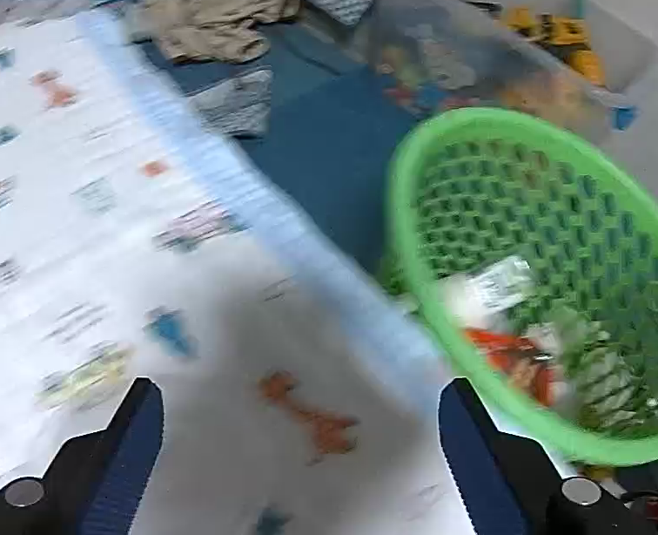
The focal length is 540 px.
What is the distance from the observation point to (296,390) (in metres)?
0.24

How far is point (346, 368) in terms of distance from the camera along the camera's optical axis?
25.5 centimetres

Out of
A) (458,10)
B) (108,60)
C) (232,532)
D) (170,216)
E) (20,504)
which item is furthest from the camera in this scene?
(458,10)

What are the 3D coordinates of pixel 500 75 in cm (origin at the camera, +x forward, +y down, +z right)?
(69.8, -26.9, 24.5)

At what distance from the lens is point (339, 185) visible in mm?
746

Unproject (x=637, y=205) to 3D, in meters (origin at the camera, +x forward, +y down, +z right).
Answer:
(0.387, -0.049, 0.255)

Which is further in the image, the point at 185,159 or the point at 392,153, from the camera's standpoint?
the point at 392,153

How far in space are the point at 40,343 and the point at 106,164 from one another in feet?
0.41

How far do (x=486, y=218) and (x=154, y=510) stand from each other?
36.3 centimetres

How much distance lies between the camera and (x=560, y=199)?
1.401ft

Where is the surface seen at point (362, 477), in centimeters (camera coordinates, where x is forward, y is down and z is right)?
(22.4, 9.3, 1.6)

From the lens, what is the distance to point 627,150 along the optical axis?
87.2 cm

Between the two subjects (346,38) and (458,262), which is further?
(346,38)

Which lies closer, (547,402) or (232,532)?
(232,532)

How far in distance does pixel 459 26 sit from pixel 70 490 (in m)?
0.76

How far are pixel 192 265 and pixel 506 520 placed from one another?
223mm

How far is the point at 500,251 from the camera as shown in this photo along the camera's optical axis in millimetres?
481

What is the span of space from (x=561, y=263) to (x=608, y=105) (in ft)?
1.08

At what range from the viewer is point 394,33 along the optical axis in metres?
0.79

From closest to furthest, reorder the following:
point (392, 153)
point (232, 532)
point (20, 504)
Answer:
1. point (20, 504)
2. point (232, 532)
3. point (392, 153)

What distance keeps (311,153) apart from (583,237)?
0.45 m

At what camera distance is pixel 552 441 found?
234 mm

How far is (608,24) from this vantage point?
760 mm
